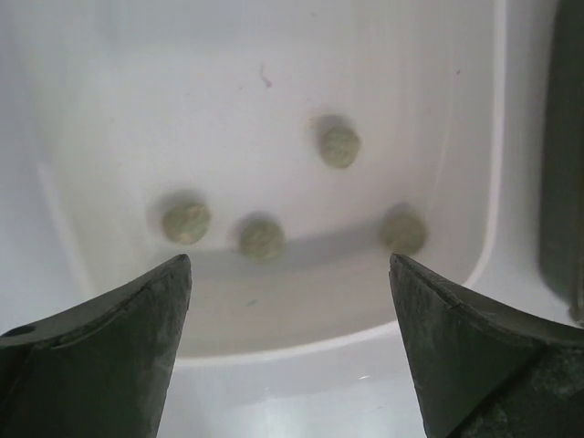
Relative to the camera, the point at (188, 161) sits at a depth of 273 millimeters.
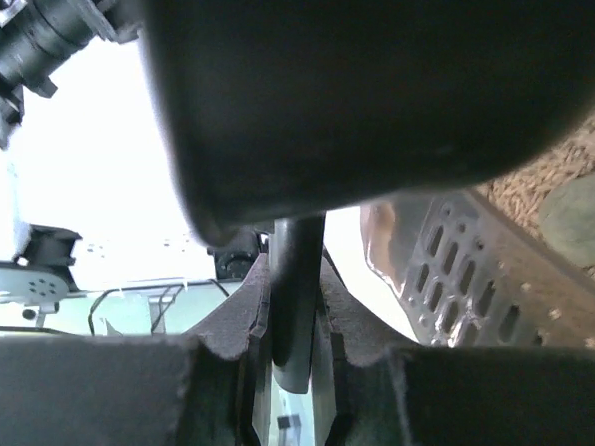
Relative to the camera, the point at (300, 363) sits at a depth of 114 millimeters.
